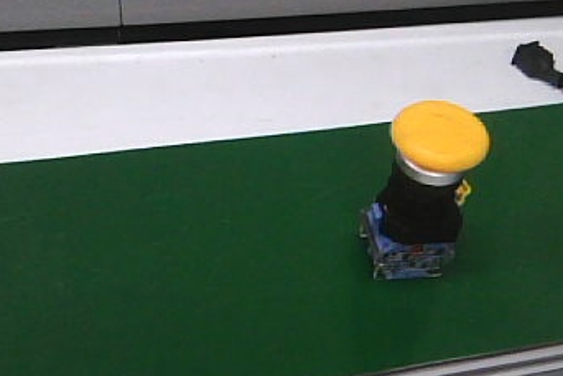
Do you know how wide the yellow button at (440, 136) is? Report lengths in mm. Just the number.
Answer:
36
